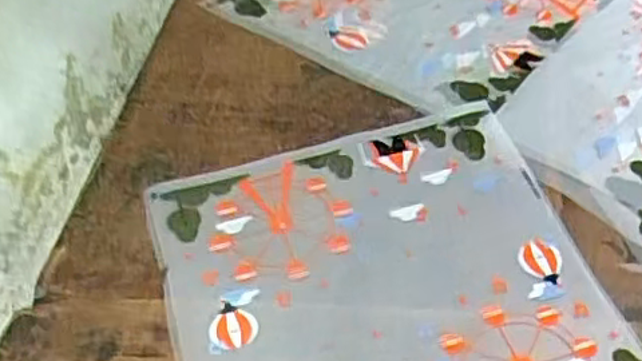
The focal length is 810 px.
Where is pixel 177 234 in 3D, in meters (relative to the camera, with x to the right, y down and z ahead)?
(-0.122, 0.049, 0.742)

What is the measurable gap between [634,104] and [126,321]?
0.518 meters

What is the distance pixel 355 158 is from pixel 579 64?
26.8 cm

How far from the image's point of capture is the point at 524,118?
789mm

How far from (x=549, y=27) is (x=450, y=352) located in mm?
434

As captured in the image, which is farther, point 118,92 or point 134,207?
point 118,92

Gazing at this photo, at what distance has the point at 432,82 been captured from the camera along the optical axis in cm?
84.8

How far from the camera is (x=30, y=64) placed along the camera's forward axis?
71.9 cm

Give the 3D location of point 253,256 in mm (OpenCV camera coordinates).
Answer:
(-55, 66, 717)

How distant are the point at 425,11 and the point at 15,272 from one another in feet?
1.643

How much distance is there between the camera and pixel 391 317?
65.2 centimetres

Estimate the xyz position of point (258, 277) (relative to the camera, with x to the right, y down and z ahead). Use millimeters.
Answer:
(-50, 82, 696)

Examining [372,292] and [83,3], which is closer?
[372,292]

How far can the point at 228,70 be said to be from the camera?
0.882 meters

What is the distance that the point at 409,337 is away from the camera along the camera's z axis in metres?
0.634

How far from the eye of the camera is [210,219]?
2.463ft

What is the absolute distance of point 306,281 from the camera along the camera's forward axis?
2.260 feet

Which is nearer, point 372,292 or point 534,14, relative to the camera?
point 372,292

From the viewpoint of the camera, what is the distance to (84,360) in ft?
2.125

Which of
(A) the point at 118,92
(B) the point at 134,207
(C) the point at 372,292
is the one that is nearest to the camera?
(C) the point at 372,292

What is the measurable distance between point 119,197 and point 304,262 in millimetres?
195

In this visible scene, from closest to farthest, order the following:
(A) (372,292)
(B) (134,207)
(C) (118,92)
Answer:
(A) (372,292), (B) (134,207), (C) (118,92)

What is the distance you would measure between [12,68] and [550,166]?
0.462m
